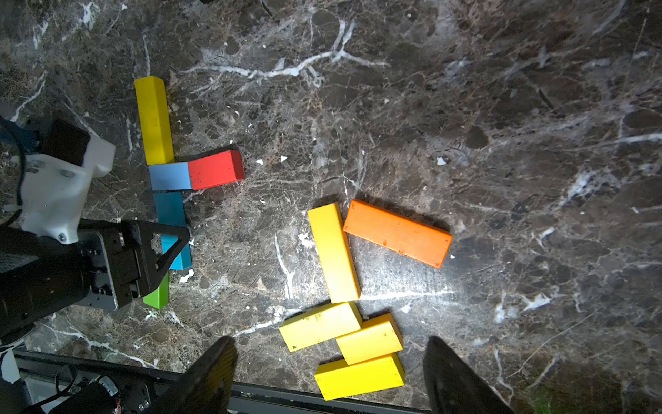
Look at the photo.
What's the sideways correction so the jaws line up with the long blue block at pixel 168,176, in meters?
Left 0.184 m.

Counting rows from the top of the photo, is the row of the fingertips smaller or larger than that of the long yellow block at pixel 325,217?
Larger.

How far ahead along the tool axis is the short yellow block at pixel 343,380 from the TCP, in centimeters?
Approx. 7.8 cm.

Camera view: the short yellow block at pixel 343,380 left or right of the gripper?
Right.

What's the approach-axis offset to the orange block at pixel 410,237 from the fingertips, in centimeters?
Approx. 10.6 cm.

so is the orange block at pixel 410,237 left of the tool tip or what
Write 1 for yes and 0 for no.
0

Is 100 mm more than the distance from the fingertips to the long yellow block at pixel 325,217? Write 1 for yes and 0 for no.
0

